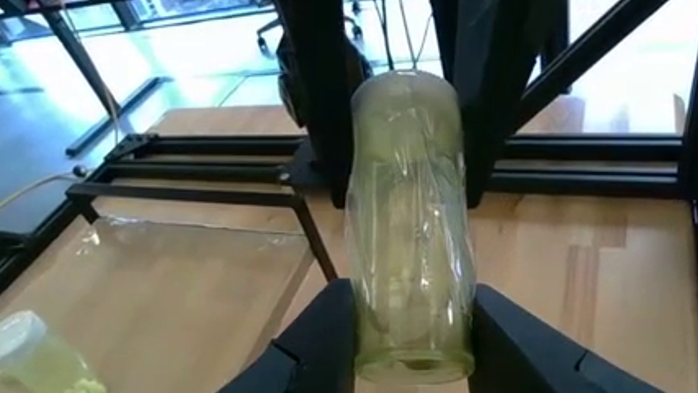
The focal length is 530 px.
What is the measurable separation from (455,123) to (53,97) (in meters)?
4.12

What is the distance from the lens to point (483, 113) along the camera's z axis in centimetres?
12.0

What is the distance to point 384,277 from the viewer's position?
0.10 meters

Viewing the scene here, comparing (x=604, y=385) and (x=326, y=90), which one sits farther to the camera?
(x=326, y=90)

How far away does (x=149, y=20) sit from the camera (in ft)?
14.12

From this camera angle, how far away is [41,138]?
318.8 centimetres

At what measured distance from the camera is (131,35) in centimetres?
427.4

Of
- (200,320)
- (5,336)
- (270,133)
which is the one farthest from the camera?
(270,133)

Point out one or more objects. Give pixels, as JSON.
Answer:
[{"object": "yellowish clear bottle", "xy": [412, 220]}]

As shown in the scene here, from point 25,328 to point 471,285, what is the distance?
0.737 feet

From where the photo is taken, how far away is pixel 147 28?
429.4 cm

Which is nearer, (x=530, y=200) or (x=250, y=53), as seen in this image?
(x=530, y=200)

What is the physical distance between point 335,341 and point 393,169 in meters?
0.04

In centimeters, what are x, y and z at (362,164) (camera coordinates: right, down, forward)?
(0.3, -0.7, 11.6)

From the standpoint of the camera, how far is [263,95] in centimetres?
287.1

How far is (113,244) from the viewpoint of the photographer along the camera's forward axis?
38.4 cm

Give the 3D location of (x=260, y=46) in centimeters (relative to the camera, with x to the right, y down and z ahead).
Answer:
(-54.9, -93.1, 337.7)

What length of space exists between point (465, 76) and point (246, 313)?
0.694 ft
